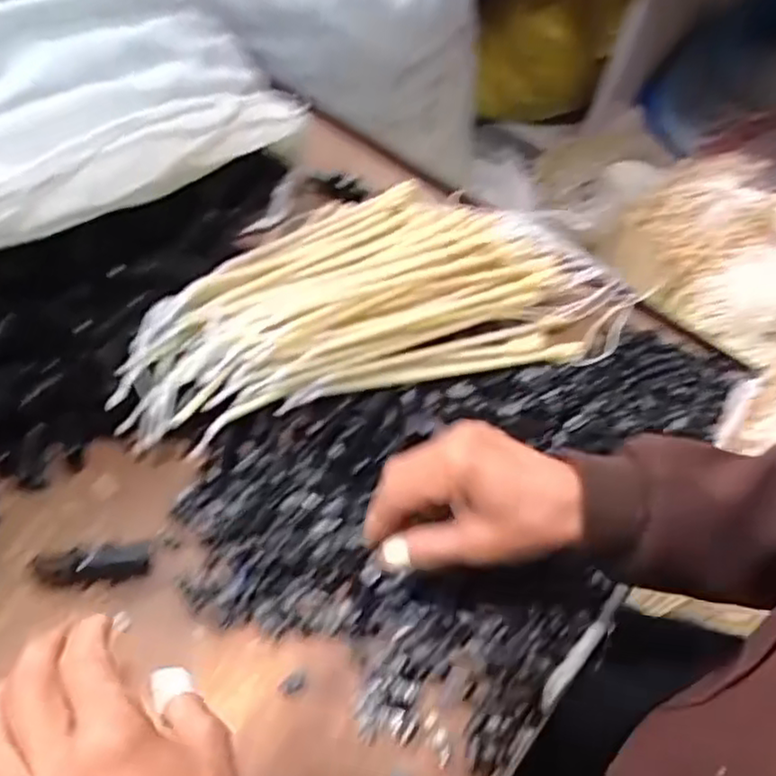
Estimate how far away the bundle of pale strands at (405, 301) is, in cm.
50.9
